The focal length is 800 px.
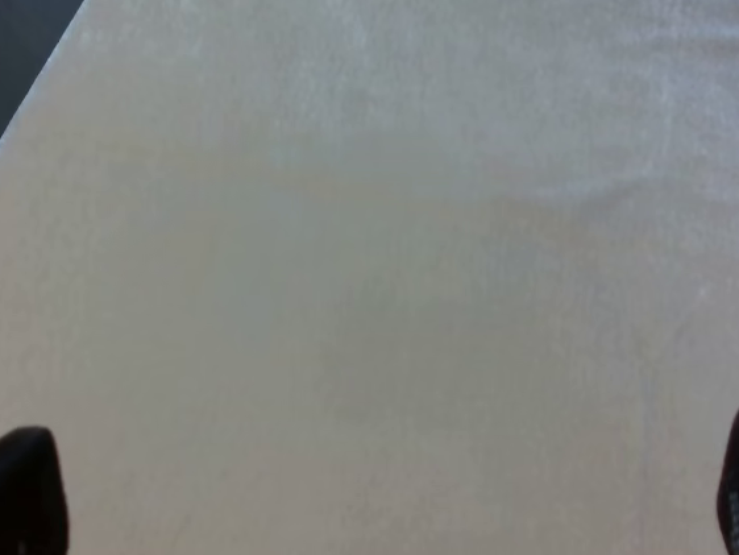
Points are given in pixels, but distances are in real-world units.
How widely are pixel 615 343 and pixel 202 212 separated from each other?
0.703 ft

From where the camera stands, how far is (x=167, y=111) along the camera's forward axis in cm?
44.5

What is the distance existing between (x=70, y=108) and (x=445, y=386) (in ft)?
0.843

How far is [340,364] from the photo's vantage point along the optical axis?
0.365 meters

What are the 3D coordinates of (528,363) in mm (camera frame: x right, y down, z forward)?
(74, 40, 372)

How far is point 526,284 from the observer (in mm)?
398

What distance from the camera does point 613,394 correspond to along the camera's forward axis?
1.196ft

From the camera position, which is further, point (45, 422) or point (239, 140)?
point (239, 140)

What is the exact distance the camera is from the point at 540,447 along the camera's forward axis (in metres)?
0.346

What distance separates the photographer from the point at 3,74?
0.998 metres

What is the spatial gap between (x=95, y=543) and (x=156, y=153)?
0.207 meters

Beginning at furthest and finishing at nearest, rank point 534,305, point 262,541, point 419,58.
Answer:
point 419,58
point 534,305
point 262,541

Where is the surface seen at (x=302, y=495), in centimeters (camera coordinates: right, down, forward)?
(-2.7, 8.9, 32.6)

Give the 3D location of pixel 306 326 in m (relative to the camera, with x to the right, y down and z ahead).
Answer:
(-0.030, 0.023, 0.375)

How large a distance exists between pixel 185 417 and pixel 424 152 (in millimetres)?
197

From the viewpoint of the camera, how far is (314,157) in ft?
1.430

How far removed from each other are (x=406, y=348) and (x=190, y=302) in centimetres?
10.5

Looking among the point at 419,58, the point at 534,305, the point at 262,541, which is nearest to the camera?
the point at 262,541

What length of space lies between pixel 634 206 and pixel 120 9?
1.059 ft

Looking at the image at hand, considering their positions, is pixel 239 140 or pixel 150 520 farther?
pixel 239 140

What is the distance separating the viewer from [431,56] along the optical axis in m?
0.486

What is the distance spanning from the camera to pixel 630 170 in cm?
44.6

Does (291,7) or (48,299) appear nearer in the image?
(48,299)
